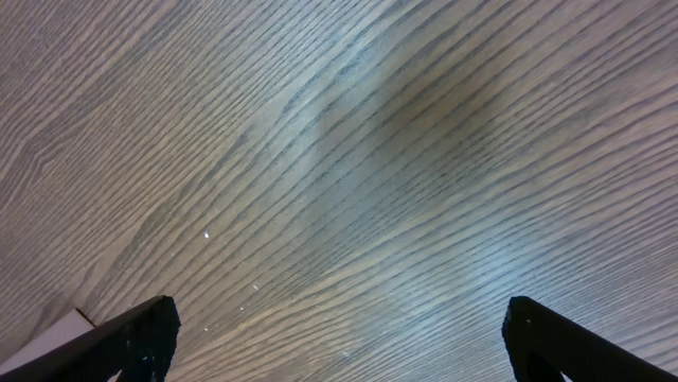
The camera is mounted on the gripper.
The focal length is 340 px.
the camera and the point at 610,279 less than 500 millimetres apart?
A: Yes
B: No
A: Yes
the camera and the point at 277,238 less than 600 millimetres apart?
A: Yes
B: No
A: Yes
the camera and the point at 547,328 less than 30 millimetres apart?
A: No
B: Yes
A: No
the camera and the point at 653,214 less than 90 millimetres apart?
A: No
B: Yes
A: No
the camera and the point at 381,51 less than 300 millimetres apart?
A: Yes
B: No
A: Yes
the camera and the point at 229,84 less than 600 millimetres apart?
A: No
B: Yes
B: Yes
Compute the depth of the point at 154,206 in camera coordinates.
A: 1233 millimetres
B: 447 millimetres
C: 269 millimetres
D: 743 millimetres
C: 269 millimetres
